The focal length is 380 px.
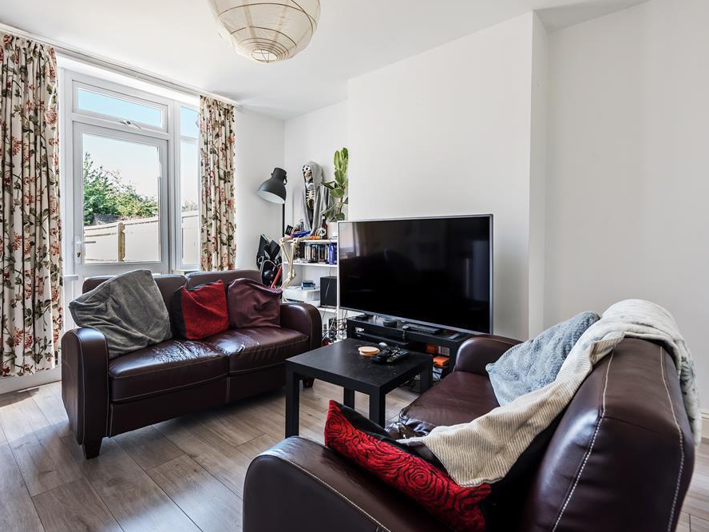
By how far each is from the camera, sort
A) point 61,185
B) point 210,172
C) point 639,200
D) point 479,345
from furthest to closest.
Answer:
1. point 210,172
2. point 61,185
3. point 639,200
4. point 479,345

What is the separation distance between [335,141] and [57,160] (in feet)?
8.31

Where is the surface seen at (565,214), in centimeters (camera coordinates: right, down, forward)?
(147, -36, 276)

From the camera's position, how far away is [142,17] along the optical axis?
97.3 inches

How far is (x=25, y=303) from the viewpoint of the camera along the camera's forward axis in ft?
8.57

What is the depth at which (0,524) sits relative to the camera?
1421 millimetres

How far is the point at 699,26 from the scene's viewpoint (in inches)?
90.8

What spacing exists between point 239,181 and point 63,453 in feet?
9.98

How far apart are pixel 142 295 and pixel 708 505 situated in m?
3.12

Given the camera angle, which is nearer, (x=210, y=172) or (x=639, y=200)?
(x=639, y=200)

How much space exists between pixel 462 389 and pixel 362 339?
1359 millimetres

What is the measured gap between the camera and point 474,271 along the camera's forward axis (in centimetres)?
253

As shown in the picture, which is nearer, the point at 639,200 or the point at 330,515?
the point at 330,515

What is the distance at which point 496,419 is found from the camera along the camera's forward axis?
79 cm

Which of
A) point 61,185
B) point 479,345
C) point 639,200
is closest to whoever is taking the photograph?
point 479,345

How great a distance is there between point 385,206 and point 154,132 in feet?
7.73

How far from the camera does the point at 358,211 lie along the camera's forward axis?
3.51 metres

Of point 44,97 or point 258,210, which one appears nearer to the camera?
point 44,97

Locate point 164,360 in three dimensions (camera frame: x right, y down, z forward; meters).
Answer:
(-1.07, 0.53, 2.09)

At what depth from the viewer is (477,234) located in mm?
2513

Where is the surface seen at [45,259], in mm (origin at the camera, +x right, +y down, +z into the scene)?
(-2294, -49, 2695)

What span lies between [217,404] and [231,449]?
359mm

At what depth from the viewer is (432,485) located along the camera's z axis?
0.75 m
